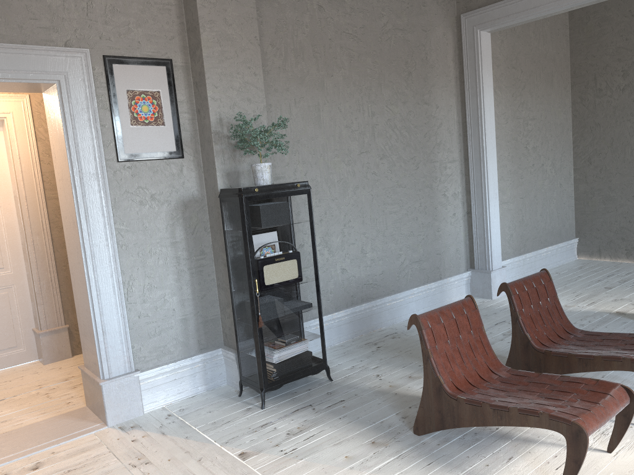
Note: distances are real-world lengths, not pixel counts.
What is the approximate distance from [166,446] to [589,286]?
4749mm

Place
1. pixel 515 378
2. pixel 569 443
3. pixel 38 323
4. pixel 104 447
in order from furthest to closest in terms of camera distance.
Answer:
pixel 38 323, pixel 104 447, pixel 515 378, pixel 569 443

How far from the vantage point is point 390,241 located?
17.1ft

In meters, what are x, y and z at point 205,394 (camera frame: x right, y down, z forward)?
(-0.97, 1.13, 3.96)

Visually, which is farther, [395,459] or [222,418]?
[222,418]

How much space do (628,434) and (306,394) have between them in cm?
198

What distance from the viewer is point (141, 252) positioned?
3693mm

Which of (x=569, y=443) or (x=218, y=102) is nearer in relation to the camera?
(x=569, y=443)

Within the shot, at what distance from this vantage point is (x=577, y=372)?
10.6 ft

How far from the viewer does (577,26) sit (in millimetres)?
7077

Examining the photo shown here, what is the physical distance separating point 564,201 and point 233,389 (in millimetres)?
5261

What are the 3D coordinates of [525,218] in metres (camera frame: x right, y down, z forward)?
(2.27, -0.23, 6.72)

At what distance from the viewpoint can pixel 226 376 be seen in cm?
413

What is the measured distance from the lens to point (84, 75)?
3.40m

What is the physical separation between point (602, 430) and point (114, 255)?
310 cm

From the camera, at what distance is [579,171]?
24.1ft

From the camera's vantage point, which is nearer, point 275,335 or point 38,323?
point 275,335

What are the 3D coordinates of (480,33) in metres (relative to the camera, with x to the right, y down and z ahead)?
(1.40, -2.06, 5.51)

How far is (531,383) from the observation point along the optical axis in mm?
2907

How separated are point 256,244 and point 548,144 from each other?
4849 millimetres

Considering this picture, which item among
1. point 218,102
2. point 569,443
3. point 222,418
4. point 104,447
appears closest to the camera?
point 569,443

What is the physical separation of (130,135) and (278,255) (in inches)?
49.4

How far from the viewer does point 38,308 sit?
4.93 meters
